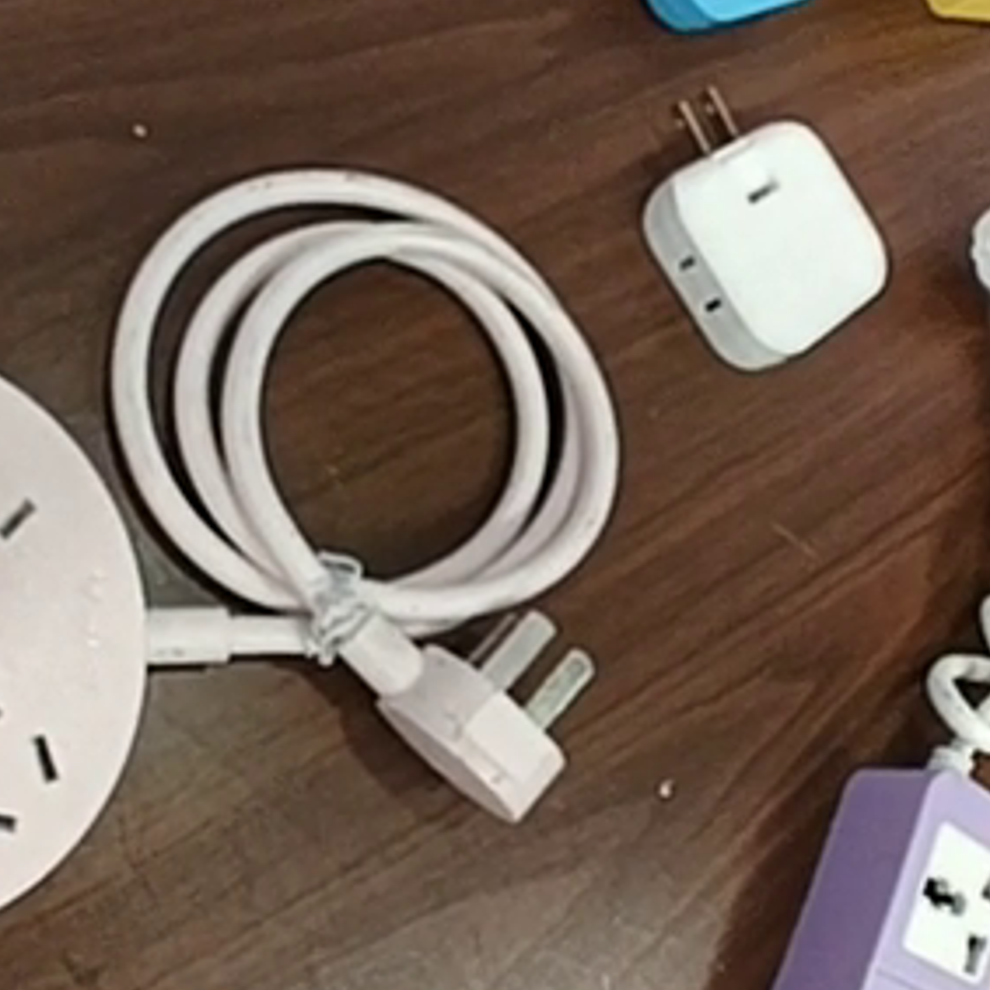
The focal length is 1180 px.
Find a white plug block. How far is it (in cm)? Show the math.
Pixel: (767, 239)
Edge pixels: (703, 142), (824, 335)
Size in the image = sqrt((824 - 703)**2 + (335 - 142)**2) = 228 px
True size ~ 6.1 cm
Distance = focal length * true size / size in the image = 1180 * 6.1 / 228 = 31.6 cm
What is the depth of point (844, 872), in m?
0.282
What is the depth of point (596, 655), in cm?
27.0
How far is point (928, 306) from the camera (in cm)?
35.4
